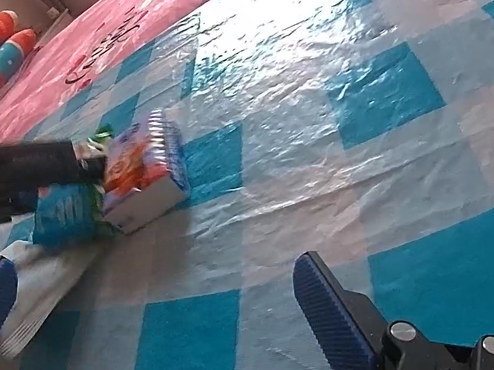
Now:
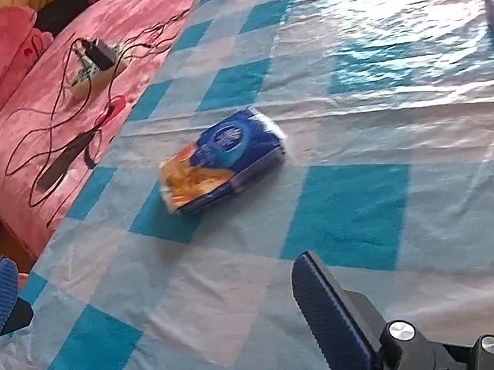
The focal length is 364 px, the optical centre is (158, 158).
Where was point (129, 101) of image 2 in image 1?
hidden
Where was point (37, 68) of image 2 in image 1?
out of view
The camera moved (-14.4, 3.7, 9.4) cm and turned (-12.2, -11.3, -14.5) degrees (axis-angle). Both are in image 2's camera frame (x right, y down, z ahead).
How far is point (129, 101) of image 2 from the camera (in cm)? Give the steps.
Match in image 1: hidden, so can't triangulate
Depth by eye ≈ 66.1 cm
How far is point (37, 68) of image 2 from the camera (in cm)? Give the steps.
Match in image 1: out of view, so can't triangulate
Depth by eye ≈ 160.4 cm
